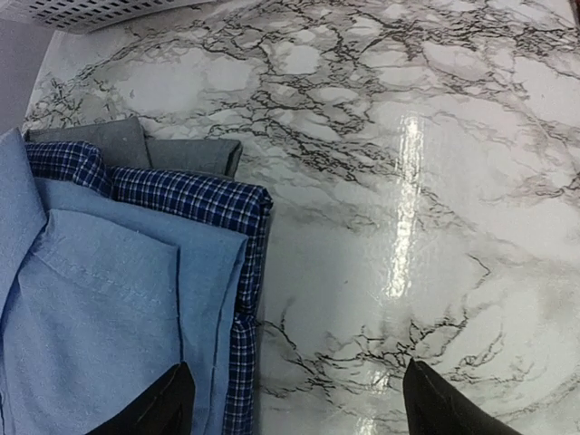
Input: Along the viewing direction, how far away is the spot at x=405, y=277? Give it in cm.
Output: That's 14.1 centimeters.
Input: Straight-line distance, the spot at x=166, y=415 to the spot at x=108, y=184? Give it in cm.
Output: Approximately 10.2 centimeters.
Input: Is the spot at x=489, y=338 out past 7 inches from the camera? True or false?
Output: False
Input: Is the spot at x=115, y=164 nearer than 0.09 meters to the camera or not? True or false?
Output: False
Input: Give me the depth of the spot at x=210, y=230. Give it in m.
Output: I'd estimate 0.108 meters.
